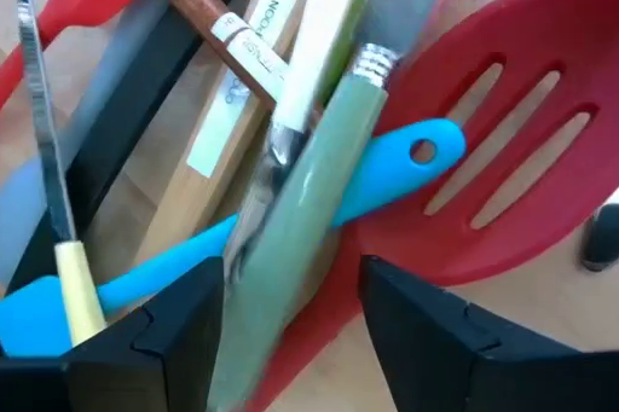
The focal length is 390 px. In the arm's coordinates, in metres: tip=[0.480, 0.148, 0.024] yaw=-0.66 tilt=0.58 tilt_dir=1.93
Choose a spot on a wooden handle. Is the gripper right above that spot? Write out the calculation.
Wooden handle: pixel (230, 120)
Spot straight below the gripper: (301, 277)
Offset right in the picture ≈ -0.029 m
Offset up in the picture ≈ 0.047 m
Picture right, in the arm's axes = (cos(yaw), sin(yaw)) = (cos(-0.66), sin(-0.66)) = (0.790, -0.613)
Picture up, in the arm's axes = (-sin(yaw), cos(yaw)) = (0.613, 0.790)
Move = offset right × picture right + offset up × picture up = -0.029 × (0.790, -0.613) + 0.047 × (0.613, 0.790) = (0.006, 0.055) m
Target = tip + move = (0.480, 0.148) + (0.006, 0.055) = (0.486, 0.203) m
Length of the move = √(0.006² + 0.055²) = 0.055 m
Lined up (within 0.02 m)? 0.055 ≥ 0.02, so no
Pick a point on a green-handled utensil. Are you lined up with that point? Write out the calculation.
Green-handled utensil: pixel (295, 224)
Spot straight below the gripper: (301, 277)
Offset right in the picture ≈ 0.001 m
Offset up in the picture ≈ 0.016 m
Picture right, in the arm's axes = (cos(yaw), sin(yaw)) = (cos(-0.66), sin(-0.66)) = (0.790, -0.613)
Picture up, in the arm's axes = (-sin(yaw), cos(yaw)) = (0.613, 0.790)
Move = offset right × picture right + offset up × picture up = 0.001 × (0.790, -0.613) + 0.016 × (0.613, 0.790) = (0.011, 0.012) m
Target = tip + move = (0.480, 0.148) + (0.011, 0.012) = (0.491, 0.160) m
Length of the move = √(0.011² + 0.012²) = 0.016 m
Lined up (within 0.02 m)? 0.016 < 0.02, so yes
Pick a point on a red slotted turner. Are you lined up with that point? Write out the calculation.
Red slotted turner: pixel (531, 139)
Spot straight below the gripper: (301, 277)
Offset right in the picture ≈ 0.053 m
Offset up in the picture ≈ 0.037 m
Picture right, in the arm's axes = (cos(yaw), sin(yaw)) = (cos(-0.66), sin(-0.66)) = (0.790, -0.613)
Picture up, in the arm's axes = (-sin(yaw), cos(yaw)) = (0.613, 0.790)
Move = offset right × picture right + offset up × picture up = 0.053 × (0.790, -0.613) + 0.037 × (0.613, 0.790) = (0.065, -0.003) m
Target = tip + move = (0.480, 0.148) + (0.065, -0.003) = (0.545, 0.145) m
Length of the move = √(0.065² + (-0.003)²) = 0.065 m
Lined up (within 0.02 m)? 0.065 ≥ 0.02, so no
